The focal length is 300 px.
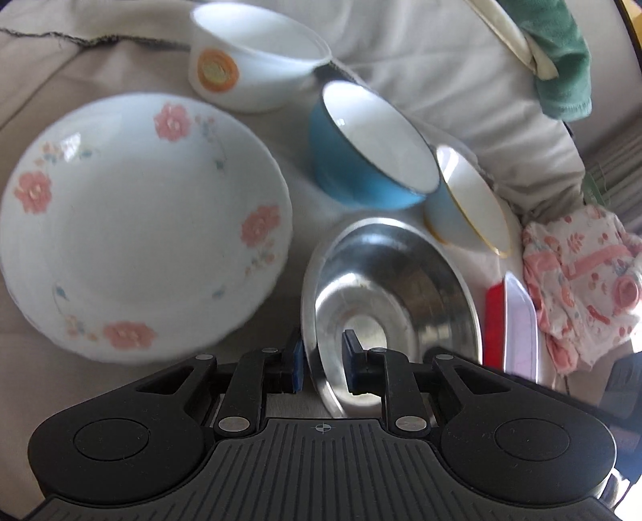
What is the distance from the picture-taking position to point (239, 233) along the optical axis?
0.622 feet

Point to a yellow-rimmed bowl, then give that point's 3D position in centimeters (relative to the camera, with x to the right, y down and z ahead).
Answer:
[469,204], at (19.9, -8.1, 36.4)

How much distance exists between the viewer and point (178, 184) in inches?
7.37

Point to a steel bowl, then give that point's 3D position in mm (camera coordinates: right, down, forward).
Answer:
(393, 289), at (52, 18, 212)

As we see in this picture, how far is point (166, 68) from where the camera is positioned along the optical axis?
232mm

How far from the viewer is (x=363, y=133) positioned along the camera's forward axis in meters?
0.284

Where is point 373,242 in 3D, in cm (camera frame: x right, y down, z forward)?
(3.3, -1.4, 19.0)

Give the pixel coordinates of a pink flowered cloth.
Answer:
(581, 280)

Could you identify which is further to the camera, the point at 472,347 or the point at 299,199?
the point at 299,199

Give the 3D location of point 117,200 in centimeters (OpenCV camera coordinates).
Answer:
(-13.4, -4.2, 16.1)

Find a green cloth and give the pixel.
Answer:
[562, 60]

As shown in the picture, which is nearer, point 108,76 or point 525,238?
point 108,76

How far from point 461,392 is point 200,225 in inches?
6.89

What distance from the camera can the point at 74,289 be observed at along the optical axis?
125 mm

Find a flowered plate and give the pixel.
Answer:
[136, 224]

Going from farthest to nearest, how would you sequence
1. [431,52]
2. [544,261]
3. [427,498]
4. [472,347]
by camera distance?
[544,261] > [431,52] > [472,347] > [427,498]

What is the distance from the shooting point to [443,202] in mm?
282

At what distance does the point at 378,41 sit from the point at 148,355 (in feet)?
1.620

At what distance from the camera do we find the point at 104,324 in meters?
0.120

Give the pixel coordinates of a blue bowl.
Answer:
[369, 148]

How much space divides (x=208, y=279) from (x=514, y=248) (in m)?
0.584

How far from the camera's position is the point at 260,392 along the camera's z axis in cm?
7.4

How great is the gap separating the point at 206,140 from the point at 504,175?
68.8 cm
